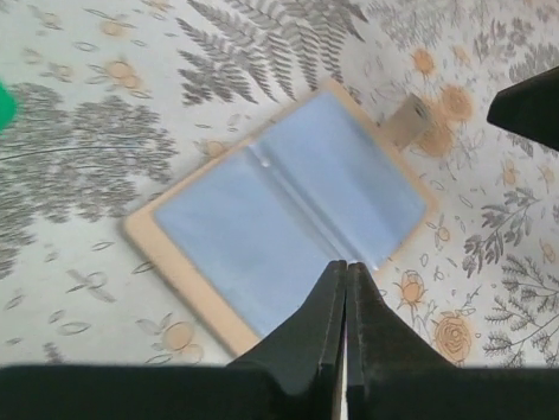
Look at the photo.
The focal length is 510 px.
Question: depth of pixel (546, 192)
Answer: 37.1 cm

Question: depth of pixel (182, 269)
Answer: 24.1 cm

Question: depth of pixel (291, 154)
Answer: 28.6 cm

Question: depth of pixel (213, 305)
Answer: 24.1 cm

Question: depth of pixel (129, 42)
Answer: 27.1 cm

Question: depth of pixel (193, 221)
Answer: 25.1 cm

